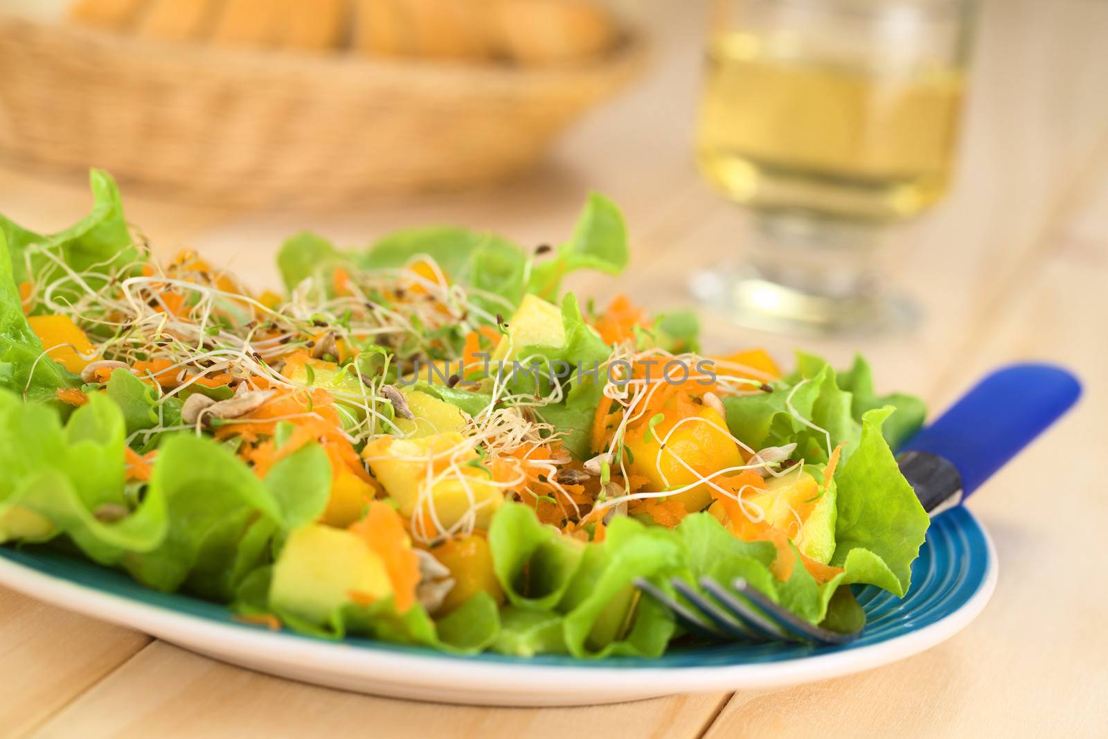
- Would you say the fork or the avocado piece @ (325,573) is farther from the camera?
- the fork
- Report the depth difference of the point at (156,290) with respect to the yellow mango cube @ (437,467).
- 2.6 inches
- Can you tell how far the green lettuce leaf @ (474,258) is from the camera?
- 21.1 inches
